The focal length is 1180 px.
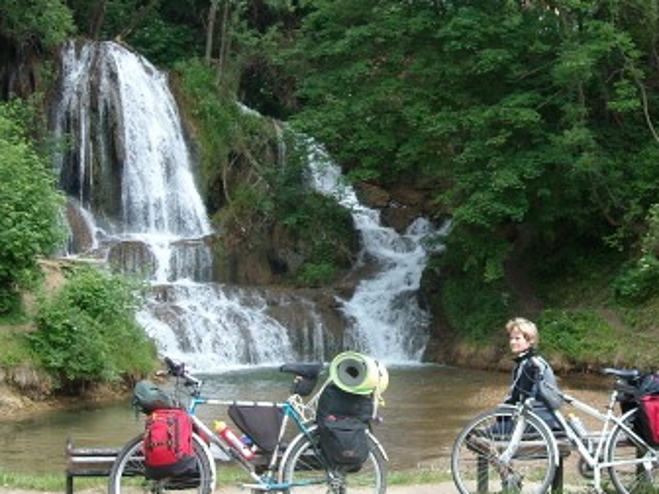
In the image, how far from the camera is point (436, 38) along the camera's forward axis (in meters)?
28.0

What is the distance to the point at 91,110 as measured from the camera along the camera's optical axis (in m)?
30.8

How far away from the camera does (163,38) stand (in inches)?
1518

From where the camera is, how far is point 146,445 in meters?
8.22

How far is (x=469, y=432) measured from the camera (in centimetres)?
920

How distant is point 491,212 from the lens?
2643 cm

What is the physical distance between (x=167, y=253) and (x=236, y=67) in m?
9.26

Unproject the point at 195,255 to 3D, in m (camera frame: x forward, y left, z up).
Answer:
(28.94, 3.27, -0.21)

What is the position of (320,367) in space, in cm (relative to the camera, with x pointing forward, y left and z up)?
(895, 7, -91)

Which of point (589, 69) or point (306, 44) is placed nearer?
point (589, 69)

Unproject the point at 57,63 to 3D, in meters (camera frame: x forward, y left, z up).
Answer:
(31.58, 7.20, 4.87)

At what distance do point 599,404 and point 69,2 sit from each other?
76.8ft

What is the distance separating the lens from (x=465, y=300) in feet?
95.0

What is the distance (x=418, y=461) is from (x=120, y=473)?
732 centimetres

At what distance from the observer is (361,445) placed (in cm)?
853

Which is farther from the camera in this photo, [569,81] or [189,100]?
[189,100]

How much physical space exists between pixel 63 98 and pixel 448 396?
14.3m

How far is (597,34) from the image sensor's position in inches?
1021

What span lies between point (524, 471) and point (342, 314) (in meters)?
18.6

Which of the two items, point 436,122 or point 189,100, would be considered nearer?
point 436,122

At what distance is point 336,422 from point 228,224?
74.7 feet
